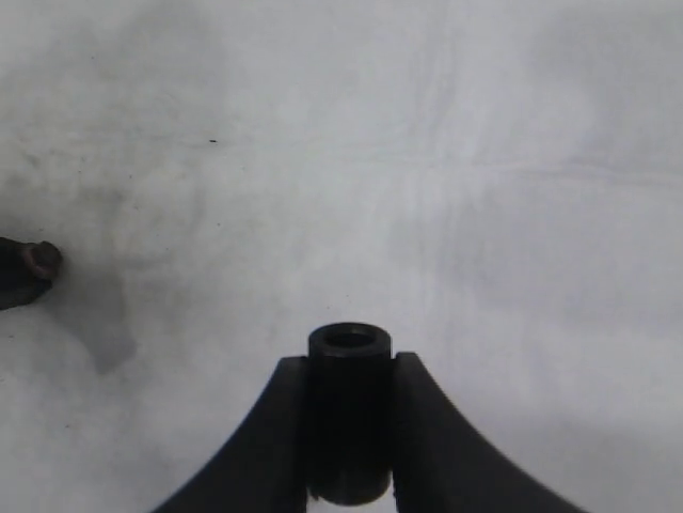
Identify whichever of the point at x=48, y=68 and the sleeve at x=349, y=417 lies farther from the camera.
Farther: the point at x=48, y=68

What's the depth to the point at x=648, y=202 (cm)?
Depth: 23.8cm.

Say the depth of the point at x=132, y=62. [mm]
I'd estimate 305mm.

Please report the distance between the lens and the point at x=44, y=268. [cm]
28.6cm from the camera.

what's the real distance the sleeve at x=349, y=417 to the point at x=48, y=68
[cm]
That's roughly 30.9cm.

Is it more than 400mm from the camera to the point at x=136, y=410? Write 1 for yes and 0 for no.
0

